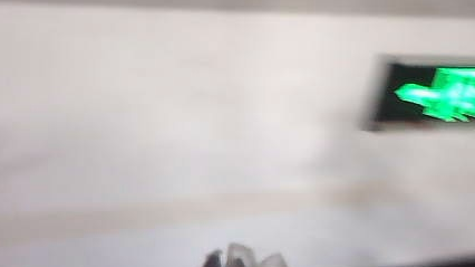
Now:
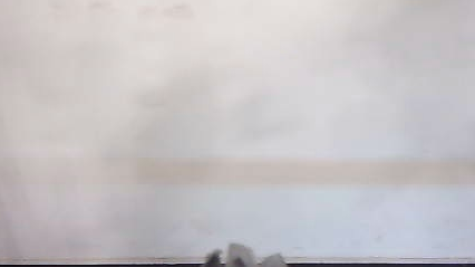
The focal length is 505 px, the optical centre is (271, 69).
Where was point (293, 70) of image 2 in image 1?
[88, 115]
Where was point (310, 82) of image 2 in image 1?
[107, 125]
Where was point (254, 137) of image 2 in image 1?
[47, 188]
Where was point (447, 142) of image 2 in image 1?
[245, 173]
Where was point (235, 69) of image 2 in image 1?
[21, 118]
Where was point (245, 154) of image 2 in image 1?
[38, 207]
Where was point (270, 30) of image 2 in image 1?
[59, 75]
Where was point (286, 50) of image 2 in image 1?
[78, 95]
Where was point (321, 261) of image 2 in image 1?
out of view
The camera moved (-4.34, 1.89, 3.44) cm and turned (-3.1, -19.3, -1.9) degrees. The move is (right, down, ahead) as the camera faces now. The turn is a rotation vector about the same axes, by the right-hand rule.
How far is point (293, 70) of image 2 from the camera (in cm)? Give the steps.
Match in image 1: (88, 115)
Lens distortion: small
Corrected for the turn = (88, 115) rotated by (3.1, 19.3, 1.9) degrees = (265, 82)
Disparity in x = 265 - 293 = -28 px
Pixels from centre = 265 - 271 = -6 px
Depth = (focal length * move right - pixels from centre * move ahead) / disparity = (505 * (-4.34) - (-6) * 3.44) / (-28) = (-2191.7 - (-20.64)) / (-28) = -2171.06 / (-28) = 77.5 cm
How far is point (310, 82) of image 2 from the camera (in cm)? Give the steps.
Match in image 1: (107, 125)
Lens distortion: small
Corrected for the turn = (107, 125) rotated by (3.1, 19.3, 1.9) degrees = (282, 93)
Disparity in x = 282 - 310 = -28 px
Pixels from centre = 282 - 271 = 11 px
Depth = (focal length * move right - pixels from centre * move ahead) / disparity = (505 * (-4.34) - 11 * 3.44) / (-28) = (-2191.7 - 37.84) / (-28) = -2229.54 / (-28) = 79.6 cm
